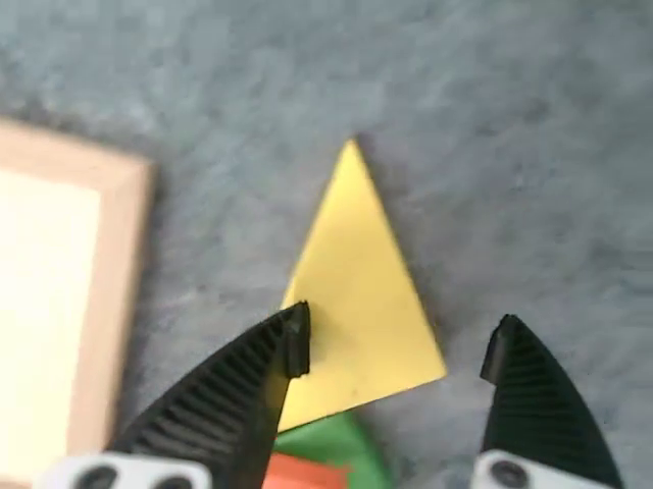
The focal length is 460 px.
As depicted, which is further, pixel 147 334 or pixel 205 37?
pixel 147 334

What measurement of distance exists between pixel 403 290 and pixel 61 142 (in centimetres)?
9.1

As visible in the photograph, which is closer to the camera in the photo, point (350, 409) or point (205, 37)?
point (205, 37)

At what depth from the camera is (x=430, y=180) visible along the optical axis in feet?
0.379

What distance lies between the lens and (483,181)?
11.6 centimetres

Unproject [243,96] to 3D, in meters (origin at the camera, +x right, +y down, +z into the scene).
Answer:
(-0.018, -0.033, 0.108)

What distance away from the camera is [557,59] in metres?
0.106

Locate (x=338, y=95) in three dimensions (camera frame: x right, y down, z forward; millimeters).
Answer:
(4, -34, 108)

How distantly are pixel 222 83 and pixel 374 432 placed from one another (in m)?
0.108

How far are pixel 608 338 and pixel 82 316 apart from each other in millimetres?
146

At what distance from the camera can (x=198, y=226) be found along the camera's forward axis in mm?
119

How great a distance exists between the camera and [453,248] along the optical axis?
122 mm

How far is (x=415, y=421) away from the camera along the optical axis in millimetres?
140

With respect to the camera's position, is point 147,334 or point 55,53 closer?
point 55,53

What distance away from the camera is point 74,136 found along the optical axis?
111mm

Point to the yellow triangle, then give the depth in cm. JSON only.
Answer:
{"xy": [363, 306], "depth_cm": 12.5}

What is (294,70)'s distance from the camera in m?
0.106

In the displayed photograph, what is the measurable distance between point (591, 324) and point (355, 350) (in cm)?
6.6
